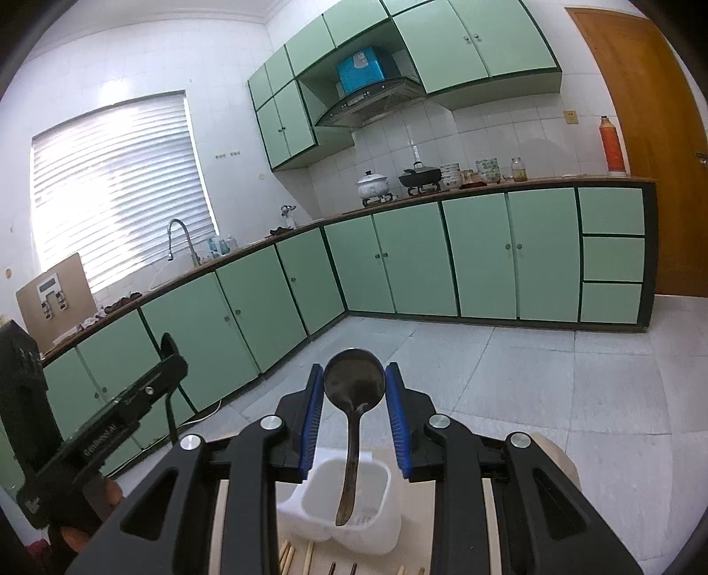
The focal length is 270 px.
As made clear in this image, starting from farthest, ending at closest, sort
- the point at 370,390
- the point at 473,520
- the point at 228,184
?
the point at 228,184
the point at 370,390
the point at 473,520

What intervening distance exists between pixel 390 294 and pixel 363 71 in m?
1.636

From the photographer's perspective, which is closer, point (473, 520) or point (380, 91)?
point (473, 520)

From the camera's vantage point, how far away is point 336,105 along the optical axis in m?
1.485

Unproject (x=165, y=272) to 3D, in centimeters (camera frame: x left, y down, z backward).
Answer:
(132.2, -20.2, -156.8)

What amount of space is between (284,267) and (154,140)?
151.3cm

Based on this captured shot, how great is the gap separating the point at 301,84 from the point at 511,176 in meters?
1.681

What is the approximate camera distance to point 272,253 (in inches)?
65.76

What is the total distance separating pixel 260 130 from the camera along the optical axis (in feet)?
6.753

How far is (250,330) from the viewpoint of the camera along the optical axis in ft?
5.039

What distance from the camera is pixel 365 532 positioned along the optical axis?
0.520 feet

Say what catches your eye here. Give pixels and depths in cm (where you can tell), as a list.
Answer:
- beige table (556, 460)
- tiled floor (531, 376): 98.3 cm
- dark metal spoon (354, 383): 11.5 cm

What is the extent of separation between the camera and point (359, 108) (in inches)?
59.22

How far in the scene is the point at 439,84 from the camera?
3.492 feet

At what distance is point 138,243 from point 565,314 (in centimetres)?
267.8

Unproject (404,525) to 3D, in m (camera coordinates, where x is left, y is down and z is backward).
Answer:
(-0.059, 0.262, -0.233)

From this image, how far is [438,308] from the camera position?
1651 mm

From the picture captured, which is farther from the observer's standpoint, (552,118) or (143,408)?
(552,118)
